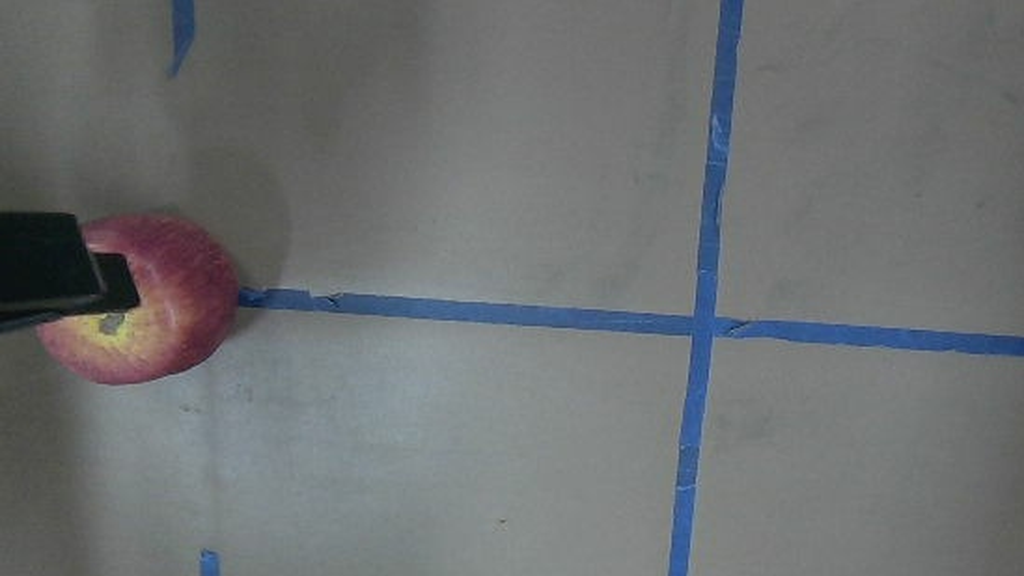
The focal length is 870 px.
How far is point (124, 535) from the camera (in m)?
0.452
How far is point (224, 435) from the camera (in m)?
0.436
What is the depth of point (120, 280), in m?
0.341
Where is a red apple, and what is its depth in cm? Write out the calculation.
Pixel: (183, 276)
Opposite edges: (110, 382), (182, 218)
Size in pixels = sqrt((182 - 110)**2 + (382 - 218)**2) = 179 px
Physical size ~ 8.0 cm
Distance from the camera = focal length * physical size / size in pixels = 870 * 8.0 / 179 = 38.9 cm
